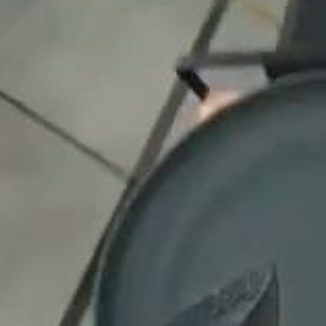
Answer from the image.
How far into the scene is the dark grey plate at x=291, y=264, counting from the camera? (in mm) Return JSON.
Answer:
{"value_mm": 306}
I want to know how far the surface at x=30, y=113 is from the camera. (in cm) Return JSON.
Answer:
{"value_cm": 244.7}
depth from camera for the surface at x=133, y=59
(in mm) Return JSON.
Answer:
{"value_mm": 2321}
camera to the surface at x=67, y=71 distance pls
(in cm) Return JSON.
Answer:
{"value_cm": 250.6}
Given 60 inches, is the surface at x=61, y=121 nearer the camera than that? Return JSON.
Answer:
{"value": false}
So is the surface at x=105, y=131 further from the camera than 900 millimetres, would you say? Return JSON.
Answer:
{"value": true}
